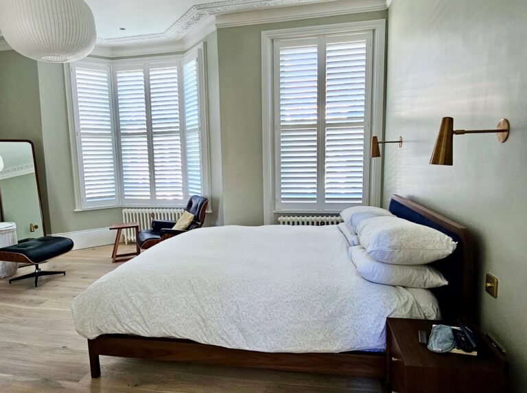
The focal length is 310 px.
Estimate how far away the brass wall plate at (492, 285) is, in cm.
141.3
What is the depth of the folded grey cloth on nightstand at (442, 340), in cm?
134.4
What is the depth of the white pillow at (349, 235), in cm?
263.5
